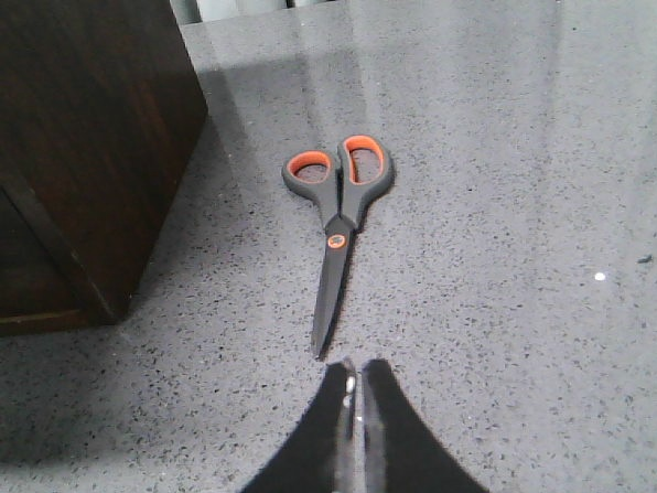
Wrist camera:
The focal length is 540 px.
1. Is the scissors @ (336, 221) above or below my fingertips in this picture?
above
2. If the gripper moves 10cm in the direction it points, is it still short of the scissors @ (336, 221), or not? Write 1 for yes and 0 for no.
1
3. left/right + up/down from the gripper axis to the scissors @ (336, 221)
left by 1.0cm, down by 2.9cm
